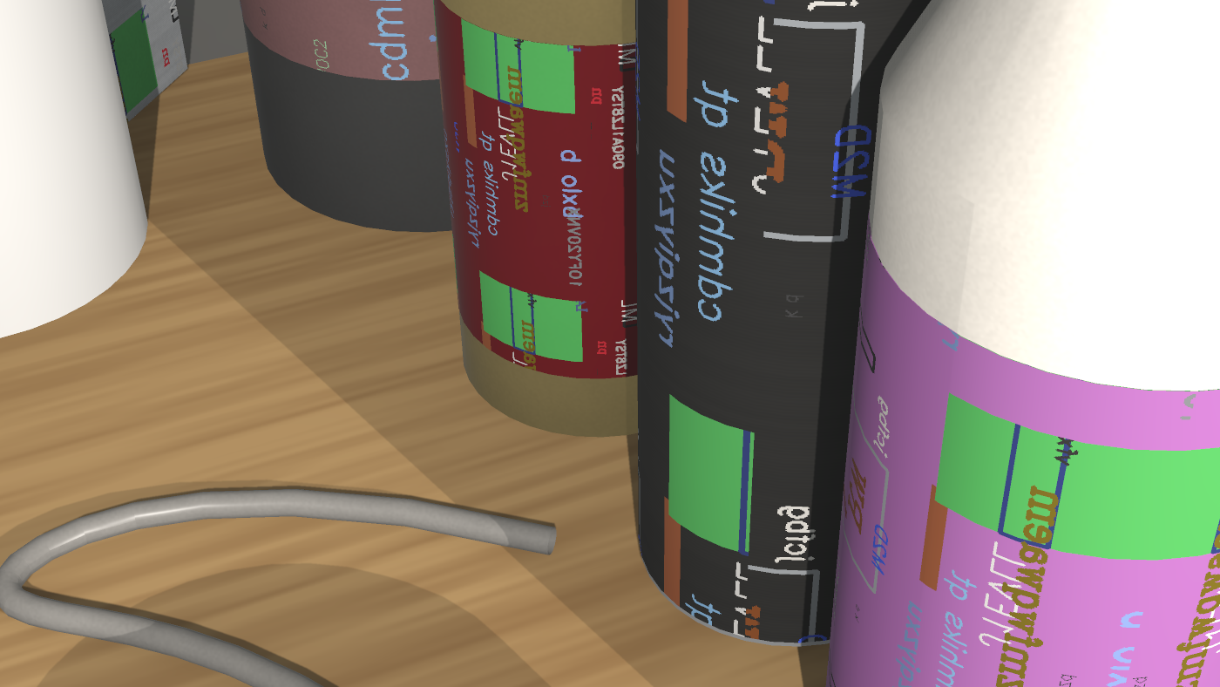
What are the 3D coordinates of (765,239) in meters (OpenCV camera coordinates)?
(0.022, -0.015, 0.254)

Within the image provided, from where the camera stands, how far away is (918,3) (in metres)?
0.232

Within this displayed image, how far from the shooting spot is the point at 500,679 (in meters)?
0.304

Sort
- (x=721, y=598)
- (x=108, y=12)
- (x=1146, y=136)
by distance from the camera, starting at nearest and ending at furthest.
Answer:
(x=1146, y=136)
(x=721, y=598)
(x=108, y=12)

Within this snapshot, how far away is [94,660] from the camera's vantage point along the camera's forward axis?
309 millimetres

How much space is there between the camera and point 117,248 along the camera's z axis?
15.60 inches

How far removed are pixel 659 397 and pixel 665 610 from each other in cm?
4.9

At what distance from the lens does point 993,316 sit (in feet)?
0.648

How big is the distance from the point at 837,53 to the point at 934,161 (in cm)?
4.2

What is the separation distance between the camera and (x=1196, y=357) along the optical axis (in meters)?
0.191

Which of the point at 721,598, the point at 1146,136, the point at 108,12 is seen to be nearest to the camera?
the point at 1146,136

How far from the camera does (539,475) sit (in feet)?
1.133

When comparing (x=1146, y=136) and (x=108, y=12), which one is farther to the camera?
(x=108, y=12)

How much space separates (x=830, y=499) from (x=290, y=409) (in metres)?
0.128

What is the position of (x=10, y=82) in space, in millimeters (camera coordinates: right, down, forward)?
(-120, -52, 354)

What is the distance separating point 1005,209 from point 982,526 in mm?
44

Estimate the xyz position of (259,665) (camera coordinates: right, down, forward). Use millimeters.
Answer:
(-59, 55, 300)

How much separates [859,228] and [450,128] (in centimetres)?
10.5

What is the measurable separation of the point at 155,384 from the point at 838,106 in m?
0.186

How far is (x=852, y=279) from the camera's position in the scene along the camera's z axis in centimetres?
25.7

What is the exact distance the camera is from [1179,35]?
0.179m
